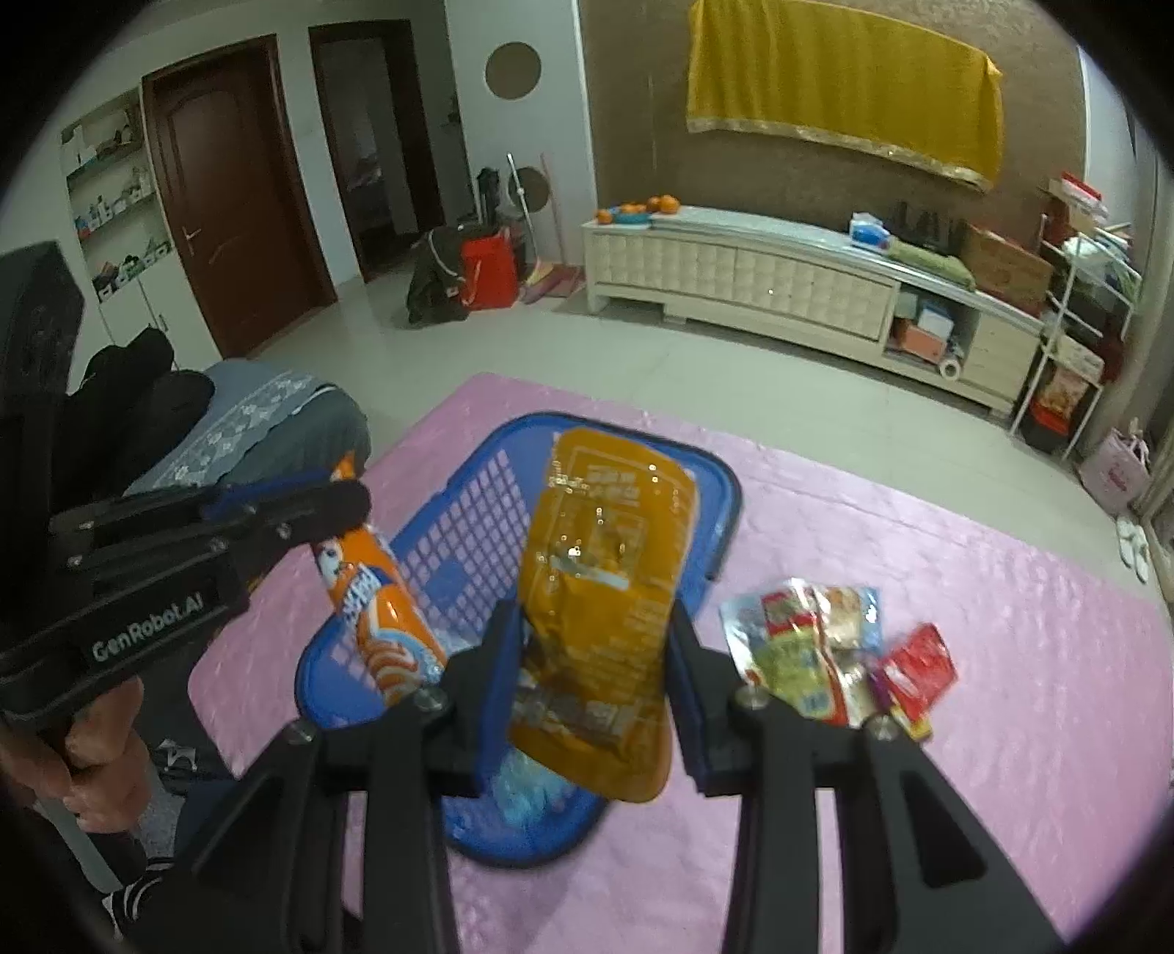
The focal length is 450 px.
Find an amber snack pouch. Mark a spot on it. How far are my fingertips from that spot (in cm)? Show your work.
Where the fingertips would meet: at (592, 623), depth ≈ 12.9 cm
Amber snack pouch: at (608, 557), depth ≈ 11.0 cm
Forward = object depth - fingertip depth = 11.0 - 12.9 = -1.9 cm
Right of the fingertips ≈ 0.4 cm
Down from the fingertips ≈ -2.2 cm
Total distance = √(forward² + right² + down²) = √((-1.9)² + 0.4² + (-2.2)²) = 2.9 cm
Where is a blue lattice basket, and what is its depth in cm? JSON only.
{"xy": [456, 529], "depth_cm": 29.4}
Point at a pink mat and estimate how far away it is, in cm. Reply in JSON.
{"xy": [954, 601], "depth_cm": 30.6}
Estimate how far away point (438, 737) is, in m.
0.069
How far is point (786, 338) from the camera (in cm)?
136.8
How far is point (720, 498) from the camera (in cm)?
25.9
